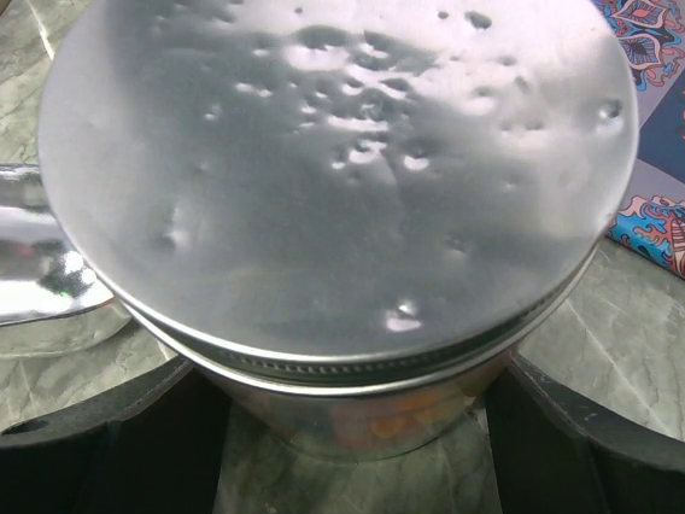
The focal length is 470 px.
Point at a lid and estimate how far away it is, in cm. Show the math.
Location: (315, 181)
Edges: (44, 181), (626, 181)
Size in the image = 626 - 44 = 582 px
True size ≈ 7.4 cm
Distance from the camera = focal length · true size / size in the image = 470 · 7.4 / 582 = 6.0 cm
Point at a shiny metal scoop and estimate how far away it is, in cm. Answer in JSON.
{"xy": [57, 310], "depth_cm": 14.1}
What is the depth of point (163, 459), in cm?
9.0
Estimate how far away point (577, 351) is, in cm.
15.6
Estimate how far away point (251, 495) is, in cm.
13.6
